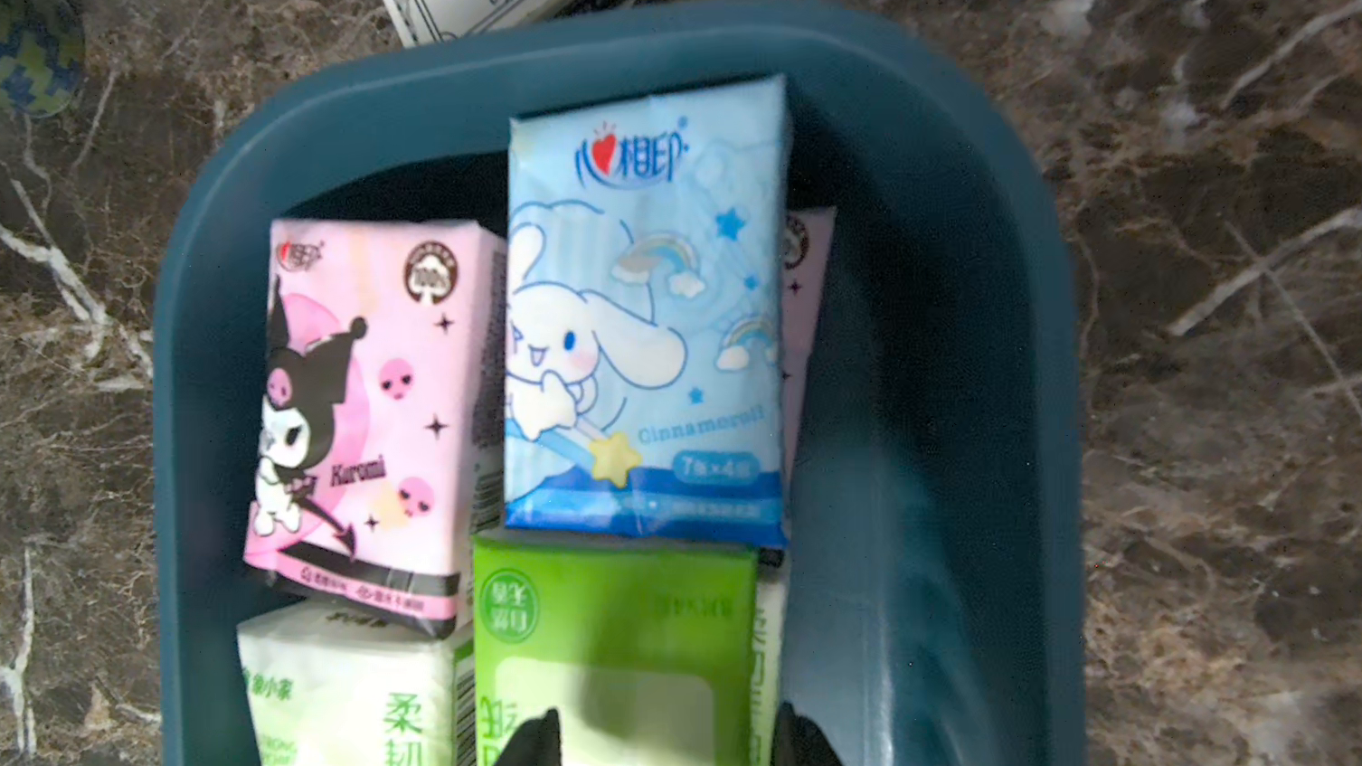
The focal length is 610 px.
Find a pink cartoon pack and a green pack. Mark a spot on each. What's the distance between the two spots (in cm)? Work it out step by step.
Pink cartoon pack: pixel (372, 401), depth ≈ 11.8 cm
Green pack: pixel (615, 635), depth ≈ 10.6 cm
Offset across the image ≈ 6.1 cm
Depth offset = 11.8 − 10.6 = 1.2 cm
Distance = √(offset across the image² + depth offset²) = √(6.1² + 1.2²) = 6.2 cm
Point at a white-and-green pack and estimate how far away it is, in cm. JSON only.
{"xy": [342, 738], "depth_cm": 12.0}
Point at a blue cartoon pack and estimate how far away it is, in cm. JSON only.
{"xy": [644, 324], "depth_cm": 10.7}
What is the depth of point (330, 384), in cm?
12.1
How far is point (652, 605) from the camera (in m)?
0.105
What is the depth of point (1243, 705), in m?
0.139
